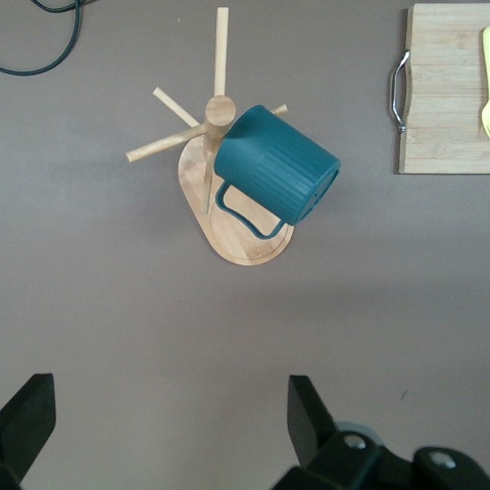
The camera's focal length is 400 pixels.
Q: Gripper needs to go left or right to reach the handle at pixel (x=218, y=199)?
A: Right.
Q: Give the straight-line distance between the teal cup and the tool tip. Give it in cm. Round it.
A: 25 cm.
Q: please estimate depth for the handle at pixel (x=218, y=199)
Give it in cm. Round it.
A: 42 cm.
